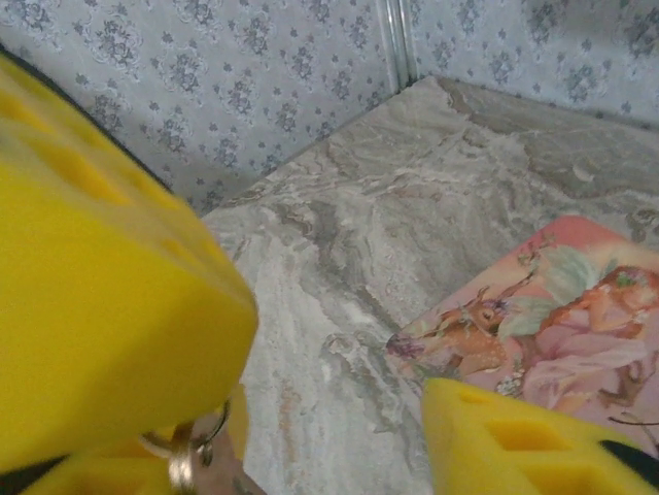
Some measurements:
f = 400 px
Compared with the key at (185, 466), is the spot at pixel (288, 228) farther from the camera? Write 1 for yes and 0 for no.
1
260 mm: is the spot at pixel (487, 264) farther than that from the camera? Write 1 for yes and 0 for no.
1
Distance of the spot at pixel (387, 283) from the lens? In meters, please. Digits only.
0.406
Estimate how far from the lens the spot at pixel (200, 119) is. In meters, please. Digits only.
0.585
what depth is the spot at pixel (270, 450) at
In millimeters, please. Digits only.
322
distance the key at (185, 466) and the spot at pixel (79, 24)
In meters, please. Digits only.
0.560
